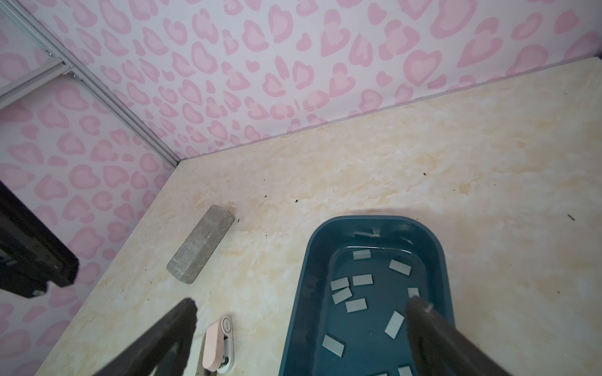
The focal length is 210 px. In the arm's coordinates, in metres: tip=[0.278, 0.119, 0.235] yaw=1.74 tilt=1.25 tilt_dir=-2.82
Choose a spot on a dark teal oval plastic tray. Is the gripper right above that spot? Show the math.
Dark teal oval plastic tray: at (309, 260)
Spot straight below the gripper: (377, 362)
Gap right in the image ≈ -0.056 m
Gap up in the image ≈ 0.103 m
Image right, in the arm's axes = (cos(yaw), sin(yaw)) = (cos(1.74), sin(1.74)) = (-0.168, 0.986)
Image up, in the arm's axes = (-sin(yaw), cos(yaw)) = (-0.986, -0.168)
Move = gap right * image right + gap up * image up = -0.056 * (-0.168, 0.986) + 0.103 * (-0.986, -0.168) = (-0.092, -0.073) m
Goal = tip + move = (0.278, 0.119) + (-0.092, -0.073) = (0.186, 0.046) m
Length of the move = sqrt((-0.092)^2 + (-0.073)^2) = 0.117 m
Lined up (within 0.02 m)? 0.117 >= 0.02, so no
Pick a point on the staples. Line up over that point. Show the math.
Staples: at (361, 279)
Spot straight below the gripper: (377, 362)
Gap right in the image ≈ 0.001 m
Gap up in the image ≈ 0.088 m
Image right, in the arm's axes = (cos(yaw), sin(yaw)) = (cos(1.74), sin(1.74)) = (-0.168, 0.986)
Image up, in the arm's axes = (-sin(yaw), cos(yaw)) = (-0.986, -0.168)
Move = gap right * image right + gap up * image up = 0.001 * (-0.168, 0.986) + 0.088 * (-0.986, -0.168) = (-0.087, -0.014) m
Goal = tip + move = (0.278, 0.119) + (-0.087, -0.014) = (0.191, 0.105) m
Length of the move = sqrt((-0.087)^2 + (-0.014)^2) = 0.088 m
Lined up to begin with (within 0.02 m)? 0.088 >= 0.02, so no
